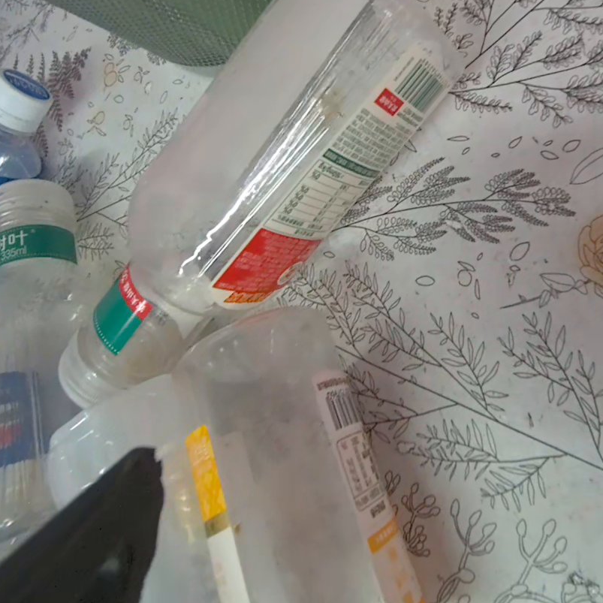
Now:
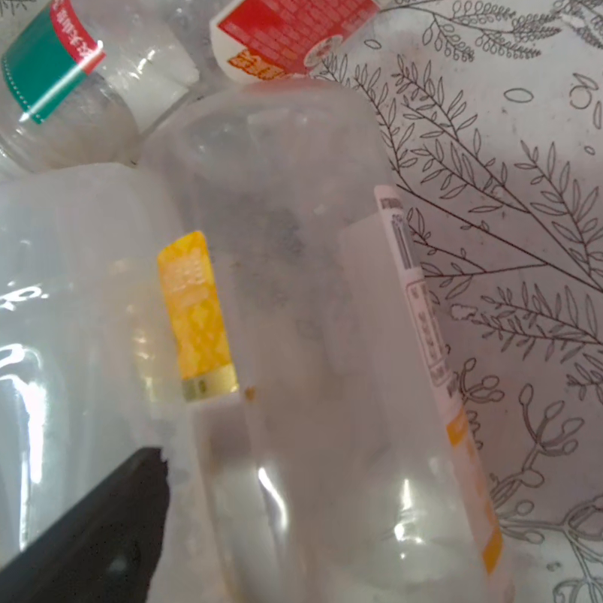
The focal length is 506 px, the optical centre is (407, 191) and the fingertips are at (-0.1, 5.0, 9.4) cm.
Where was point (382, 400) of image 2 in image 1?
[328, 524]
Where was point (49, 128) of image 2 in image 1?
[122, 353]
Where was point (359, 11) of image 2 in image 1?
[307, 248]
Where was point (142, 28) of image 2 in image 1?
[171, 290]
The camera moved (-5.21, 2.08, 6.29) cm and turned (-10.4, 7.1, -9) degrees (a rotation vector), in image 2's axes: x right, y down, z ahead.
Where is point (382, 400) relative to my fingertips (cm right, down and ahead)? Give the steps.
In image 1: (328, 524)
Lens distortion: small
Corrected for the turn = (328, 524) rotated by (10.4, -7.1, 9) degrees = (231, 394)
Disparity in x = 231 − 382 = -151 px
Pixels from centre = 231 − 407 = -176 px
Depth = (focal length × move right − pixels from centre × move ahead) / disparity = (506 × (-5.21) − (-176) × 6.29) / (-151) = (-2636.26 − (-1107.04)) / (-151) = -1529.22 / (-151) = 10.1 cm
Right of the camera ≈ -0.5 cm
Down from the camera ≈ 3.9 cm
Offset = (right, down, depth) − fingertips = (-0.5, 3.9, 10.1) − (-0.1, 5.0, 9.4) = (-0.4, -1.1, 0.7) cm
Between the fingers? maybe
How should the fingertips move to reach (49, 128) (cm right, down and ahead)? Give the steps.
In image 1: (122, 353)
Lens distortion: small, but non-square pixels can throw off triangulation
Depth ≈ 13.1 cm
Right of the camera = (x − centre x) × depth / focal length = (49 − 407) × 13.1 / 506 = -9.3 cm
Down from the camera = (y − centre y) × depth / focal length = (128 − 191) × 13.1 / 506 = -1.6 cm
Offset = (right, down, depth) − fingertips = (-9.3, -1.6, 13.1) − (-0.1, 5.0, 9.4) = (-9.2, -6.6, 3.7) cm
Between the fingers? no
